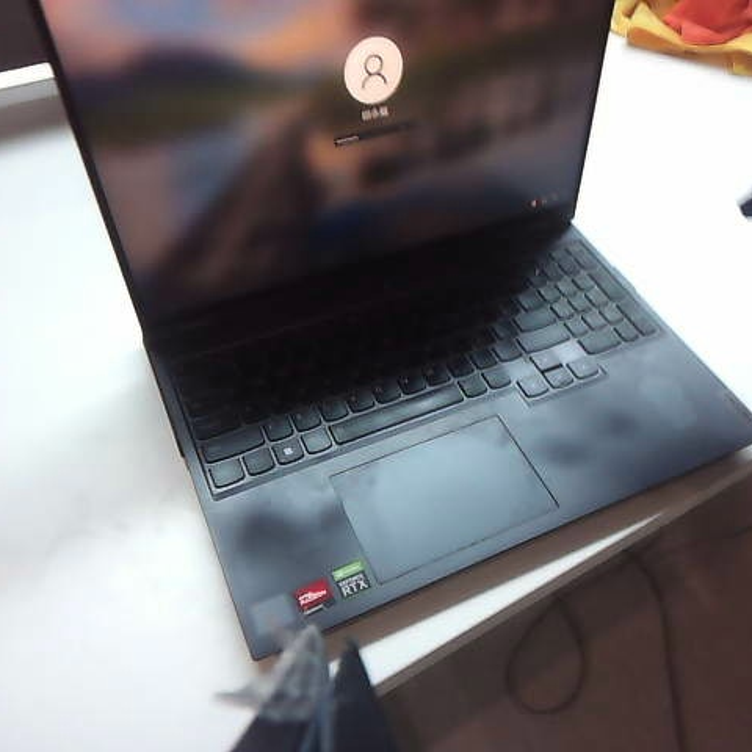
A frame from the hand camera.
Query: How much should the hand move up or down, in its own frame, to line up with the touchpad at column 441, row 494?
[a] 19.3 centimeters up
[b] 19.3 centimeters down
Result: [b]
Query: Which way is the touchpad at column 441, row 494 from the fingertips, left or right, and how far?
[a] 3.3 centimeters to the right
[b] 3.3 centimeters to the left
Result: [a]
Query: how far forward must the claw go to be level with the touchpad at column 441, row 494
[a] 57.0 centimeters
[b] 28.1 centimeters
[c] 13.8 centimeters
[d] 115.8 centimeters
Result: [b]
